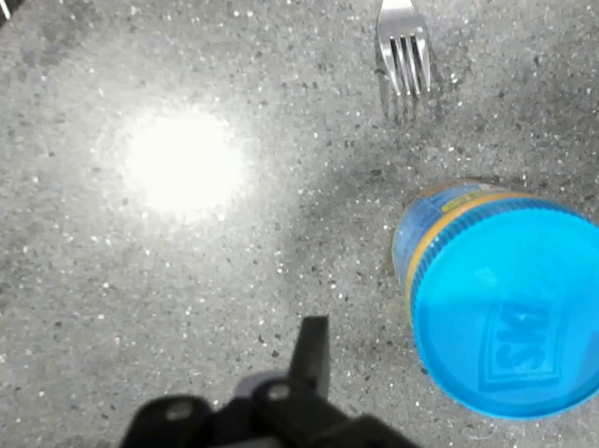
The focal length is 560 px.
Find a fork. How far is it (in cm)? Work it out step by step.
Position in the image: (403, 35)
Opposite edges: (380, 49), (426, 45)
Span in the image = √((426 - 380)² + (49 - 45)²) = 46 px
Physical span ≈ 2.3 cm
Depth = focal length · physical span / span in the image = 560 · 2.3 / 46 = 28.0 cm
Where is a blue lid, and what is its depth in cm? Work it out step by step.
Position in the image: (524, 296)
Opposite edges: (492, 414), (553, 204)
Span in the image = √((553 - 492)² + (414 - 204)²) = 219 px
Physical span ≈ 7.2 cm
Depth = focal length · physical span / span in the image = 560 · 7.2 / 219 = 18.4 cm
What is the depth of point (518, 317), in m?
0.174
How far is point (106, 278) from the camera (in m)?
0.304
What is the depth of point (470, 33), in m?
0.281
